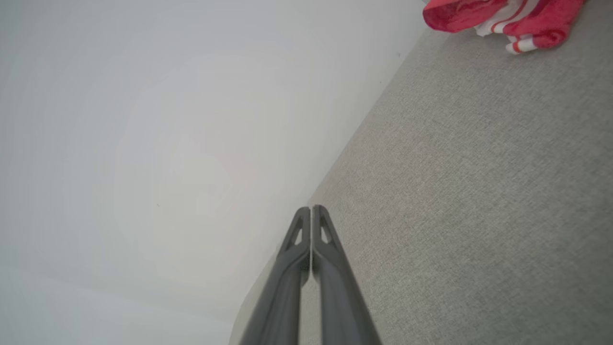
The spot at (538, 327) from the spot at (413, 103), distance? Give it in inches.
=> about 9 inches
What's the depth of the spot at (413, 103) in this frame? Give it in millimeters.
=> about 281 millimeters
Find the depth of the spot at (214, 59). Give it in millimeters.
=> about 484 millimeters
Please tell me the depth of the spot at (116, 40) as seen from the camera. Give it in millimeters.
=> about 443 millimeters
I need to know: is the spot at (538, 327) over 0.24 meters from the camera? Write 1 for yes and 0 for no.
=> 0
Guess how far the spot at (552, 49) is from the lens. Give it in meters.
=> about 0.15 meters
